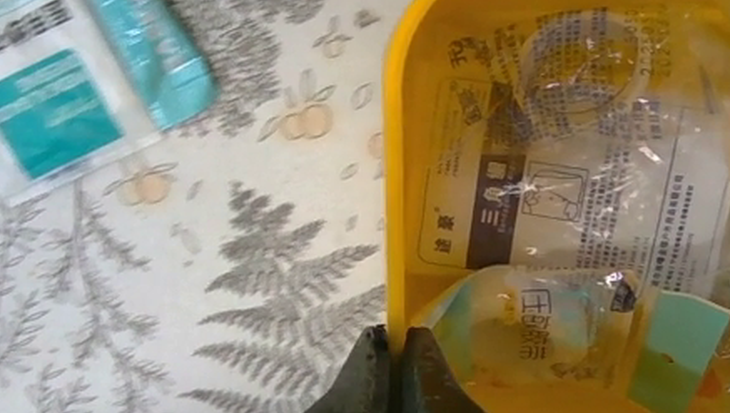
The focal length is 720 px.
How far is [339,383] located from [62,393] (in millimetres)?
199

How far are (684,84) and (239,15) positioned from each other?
13.7 cm

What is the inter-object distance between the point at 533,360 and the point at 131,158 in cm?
14.8

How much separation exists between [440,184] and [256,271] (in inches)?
3.22

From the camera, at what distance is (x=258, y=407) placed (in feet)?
0.887

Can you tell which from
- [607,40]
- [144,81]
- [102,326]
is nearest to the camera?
[607,40]

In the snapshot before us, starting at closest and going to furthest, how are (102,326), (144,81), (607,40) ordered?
(607,40)
(144,81)
(102,326)

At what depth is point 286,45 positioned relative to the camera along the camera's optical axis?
241 mm

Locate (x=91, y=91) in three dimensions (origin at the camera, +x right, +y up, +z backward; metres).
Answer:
(-0.088, 0.037, -0.241)

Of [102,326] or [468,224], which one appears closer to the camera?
[468,224]

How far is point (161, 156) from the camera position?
24.9cm

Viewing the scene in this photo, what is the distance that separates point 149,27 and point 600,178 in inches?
5.76

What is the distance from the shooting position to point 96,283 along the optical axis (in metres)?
0.258

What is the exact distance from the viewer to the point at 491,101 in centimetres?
20.4

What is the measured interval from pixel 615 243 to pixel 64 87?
0.180 meters

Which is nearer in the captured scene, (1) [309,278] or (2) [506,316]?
(2) [506,316]

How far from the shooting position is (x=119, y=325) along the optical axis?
0.262m

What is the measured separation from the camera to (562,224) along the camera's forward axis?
0.210 m

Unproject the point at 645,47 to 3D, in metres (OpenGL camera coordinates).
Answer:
(0.076, 0.043, -0.194)

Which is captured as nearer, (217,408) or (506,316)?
(506,316)

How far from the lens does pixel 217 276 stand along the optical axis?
10.17 inches

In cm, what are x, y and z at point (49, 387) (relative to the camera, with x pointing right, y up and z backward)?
(-11.6, -6.7, -26.7)

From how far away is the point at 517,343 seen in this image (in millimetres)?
210
